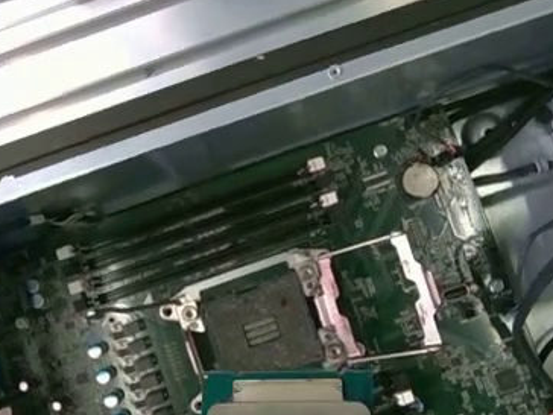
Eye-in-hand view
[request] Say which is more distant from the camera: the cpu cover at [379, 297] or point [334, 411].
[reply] cpu cover at [379, 297]
